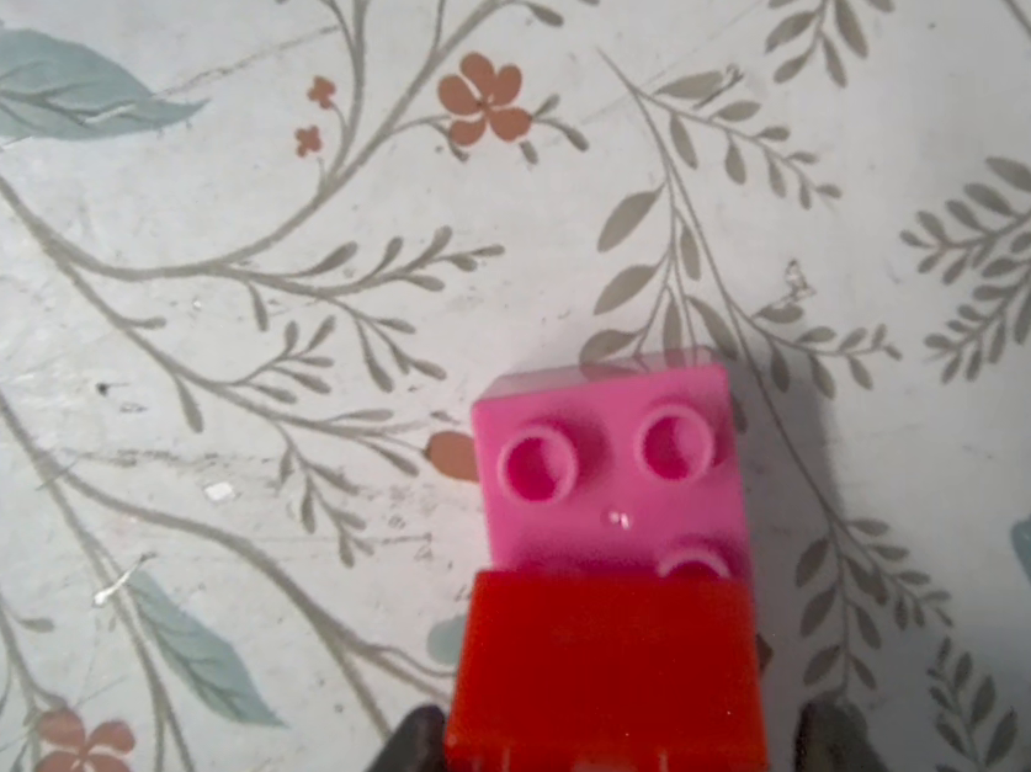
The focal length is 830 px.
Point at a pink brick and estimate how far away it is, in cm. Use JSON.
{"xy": [611, 458], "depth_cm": 10.1}
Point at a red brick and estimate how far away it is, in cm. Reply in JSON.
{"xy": [611, 687], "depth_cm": 8.6}
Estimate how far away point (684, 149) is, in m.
0.120
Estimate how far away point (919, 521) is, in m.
0.122
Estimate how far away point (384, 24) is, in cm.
11.9
